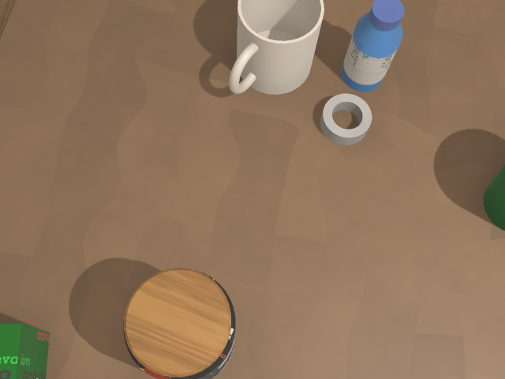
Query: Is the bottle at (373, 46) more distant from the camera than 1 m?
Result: no
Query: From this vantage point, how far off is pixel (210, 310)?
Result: ~0.421 m
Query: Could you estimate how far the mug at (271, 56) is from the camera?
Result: ~0.561 m
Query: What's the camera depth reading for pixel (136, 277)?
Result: ~0.557 m
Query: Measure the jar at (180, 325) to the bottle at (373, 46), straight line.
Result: ~0.322 m
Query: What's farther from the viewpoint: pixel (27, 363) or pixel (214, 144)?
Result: pixel (214, 144)
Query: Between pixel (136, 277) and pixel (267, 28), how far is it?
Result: ~0.307 m
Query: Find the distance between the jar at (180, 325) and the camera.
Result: ~0.417 m
